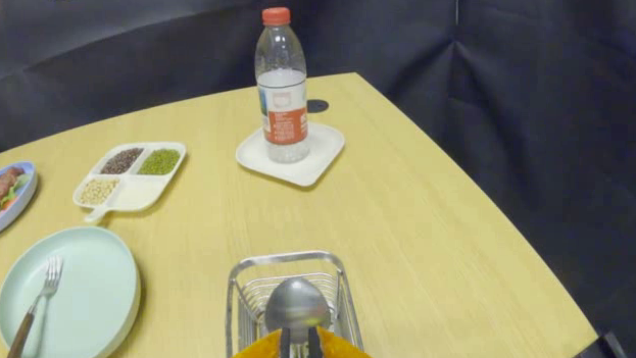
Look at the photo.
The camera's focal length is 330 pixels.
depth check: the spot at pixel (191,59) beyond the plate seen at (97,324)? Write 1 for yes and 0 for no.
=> 1
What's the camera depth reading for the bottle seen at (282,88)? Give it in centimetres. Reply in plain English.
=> The distance from the camera to the bottle seen at (282,88) comes out to 37.1 centimetres.
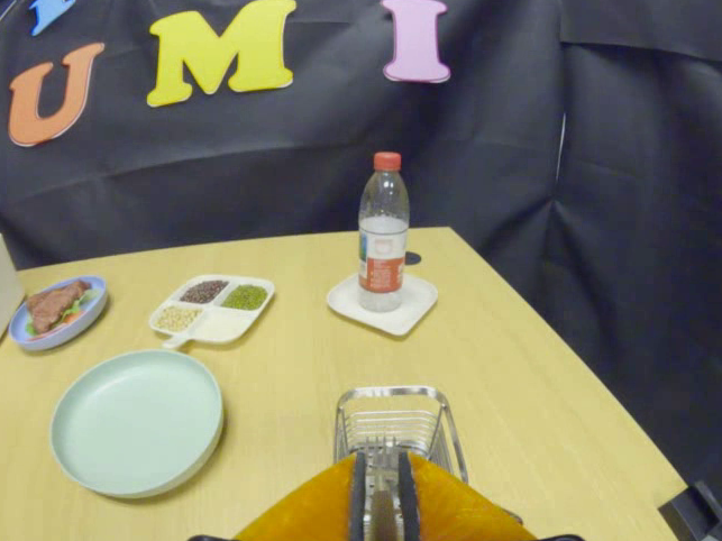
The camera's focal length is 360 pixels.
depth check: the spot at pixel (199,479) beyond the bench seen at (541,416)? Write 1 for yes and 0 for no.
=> 0
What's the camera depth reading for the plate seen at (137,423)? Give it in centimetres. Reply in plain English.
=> The distance from the camera to the plate seen at (137,423) comes out to 28.2 centimetres.
